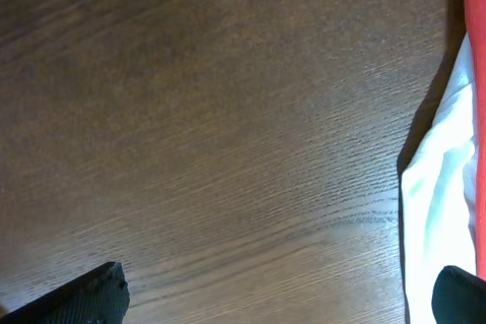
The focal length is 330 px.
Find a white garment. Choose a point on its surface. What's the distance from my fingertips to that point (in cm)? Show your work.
Where the fingertips would meet: at (279, 281), depth ≈ 9.5 cm
White garment: at (439, 175), depth ≈ 21.2 cm
Forward = object depth - fingertip depth = 21.2 - 9.5 = 11.7 cm
Right of the fingertips ≈ 10.3 cm
Down from the fingertips ≈ -2.5 cm
Total distance = sqrt(forward^2 + right^2 + down^2) = sqrt(11.7^2 + 10.3^2 + (-2.5)^2) = 15.8 cm
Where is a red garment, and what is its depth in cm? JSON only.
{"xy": [484, 15], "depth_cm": 17.3}
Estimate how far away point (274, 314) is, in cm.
24.7
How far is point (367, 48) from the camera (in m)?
0.191
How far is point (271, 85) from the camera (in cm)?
19.5
